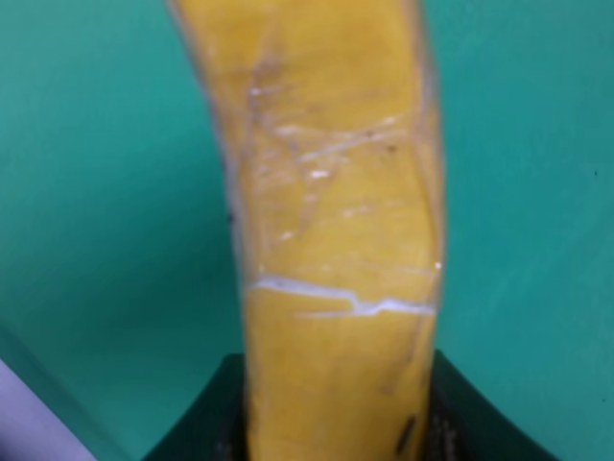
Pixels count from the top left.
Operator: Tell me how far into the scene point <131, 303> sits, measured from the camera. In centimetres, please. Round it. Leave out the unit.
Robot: 31
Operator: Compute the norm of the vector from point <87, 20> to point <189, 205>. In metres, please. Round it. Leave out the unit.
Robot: 0.10
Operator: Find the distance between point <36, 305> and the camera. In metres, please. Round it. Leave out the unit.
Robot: 0.30
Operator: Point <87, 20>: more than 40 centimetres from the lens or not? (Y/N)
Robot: N
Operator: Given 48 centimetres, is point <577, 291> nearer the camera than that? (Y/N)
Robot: Y
